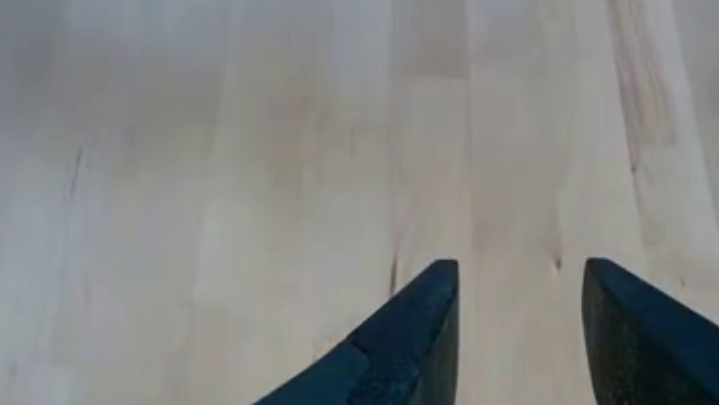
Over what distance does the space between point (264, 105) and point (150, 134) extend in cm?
6.2

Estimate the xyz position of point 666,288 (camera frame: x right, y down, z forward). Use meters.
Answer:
(0.169, 0.048, 0.331)

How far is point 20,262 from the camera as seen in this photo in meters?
0.34

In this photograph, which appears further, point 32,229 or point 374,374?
point 32,229

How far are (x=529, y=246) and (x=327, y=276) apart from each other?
0.11 metres

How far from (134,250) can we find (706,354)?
312mm

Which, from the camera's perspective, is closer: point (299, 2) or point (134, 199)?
point (134, 199)

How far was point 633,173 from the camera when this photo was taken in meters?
0.36

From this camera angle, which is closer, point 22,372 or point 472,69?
point 22,372

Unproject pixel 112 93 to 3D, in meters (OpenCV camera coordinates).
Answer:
(-0.134, -0.061, 0.373)

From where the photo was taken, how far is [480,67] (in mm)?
381

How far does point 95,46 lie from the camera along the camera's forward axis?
0.39 m

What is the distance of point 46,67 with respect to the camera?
0.38m

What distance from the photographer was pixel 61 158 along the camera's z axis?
1.178 feet

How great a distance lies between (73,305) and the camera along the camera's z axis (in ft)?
1.08

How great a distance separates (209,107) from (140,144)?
1.61 inches

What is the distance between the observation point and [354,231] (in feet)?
1.13

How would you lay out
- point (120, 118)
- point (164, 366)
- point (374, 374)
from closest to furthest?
point (374, 374) < point (164, 366) < point (120, 118)

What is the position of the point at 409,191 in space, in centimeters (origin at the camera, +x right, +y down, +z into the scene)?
(2.9, -0.6, 35.2)

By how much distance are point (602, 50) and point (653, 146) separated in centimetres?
7.2

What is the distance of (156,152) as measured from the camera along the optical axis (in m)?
0.36

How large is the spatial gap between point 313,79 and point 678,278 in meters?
0.24

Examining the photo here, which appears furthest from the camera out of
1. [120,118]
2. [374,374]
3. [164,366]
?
[120,118]
